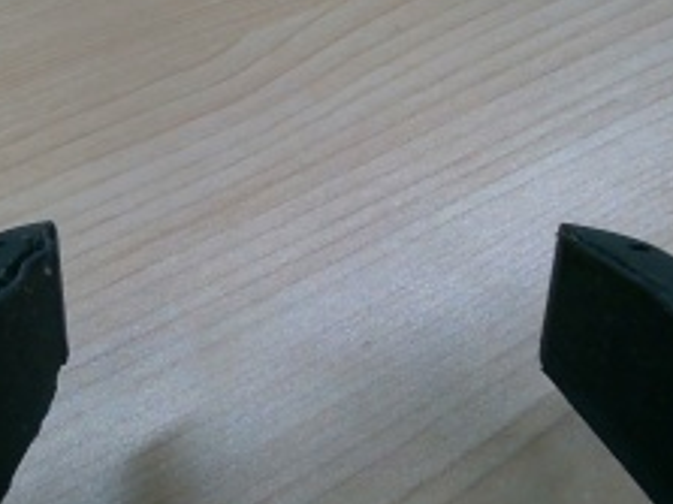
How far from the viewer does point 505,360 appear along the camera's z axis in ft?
0.406

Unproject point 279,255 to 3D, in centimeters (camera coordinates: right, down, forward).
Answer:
(-1.2, 0.1, 13.7)

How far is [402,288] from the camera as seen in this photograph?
0.132m

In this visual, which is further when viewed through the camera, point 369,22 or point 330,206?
point 369,22

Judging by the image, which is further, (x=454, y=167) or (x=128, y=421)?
(x=454, y=167)

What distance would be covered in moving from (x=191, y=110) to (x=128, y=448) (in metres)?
0.085

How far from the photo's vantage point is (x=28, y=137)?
0.521 feet

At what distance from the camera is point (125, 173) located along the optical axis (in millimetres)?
151

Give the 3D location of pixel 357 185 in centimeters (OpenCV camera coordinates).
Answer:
(0.4, -1.5, 14.7)

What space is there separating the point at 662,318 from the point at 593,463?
0.045 metres

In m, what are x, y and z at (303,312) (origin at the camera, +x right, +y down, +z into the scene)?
(-0.007, 0.012, 0.130)

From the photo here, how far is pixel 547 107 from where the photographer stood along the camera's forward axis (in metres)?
0.158

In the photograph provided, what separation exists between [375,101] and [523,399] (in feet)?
0.256

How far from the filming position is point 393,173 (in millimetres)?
149

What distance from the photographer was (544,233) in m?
0.139

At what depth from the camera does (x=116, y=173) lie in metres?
0.151

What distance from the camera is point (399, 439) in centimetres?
11.6

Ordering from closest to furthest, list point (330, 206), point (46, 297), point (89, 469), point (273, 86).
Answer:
1. point (46, 297)
2. point (89, 469)
3. point (330, 206)
4. point (273, 86)

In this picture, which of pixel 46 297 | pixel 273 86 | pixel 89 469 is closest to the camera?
pixel 46 297

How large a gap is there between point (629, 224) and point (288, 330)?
71 mm

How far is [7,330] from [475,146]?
11.0 centimetres

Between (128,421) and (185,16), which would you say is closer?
(128,421)
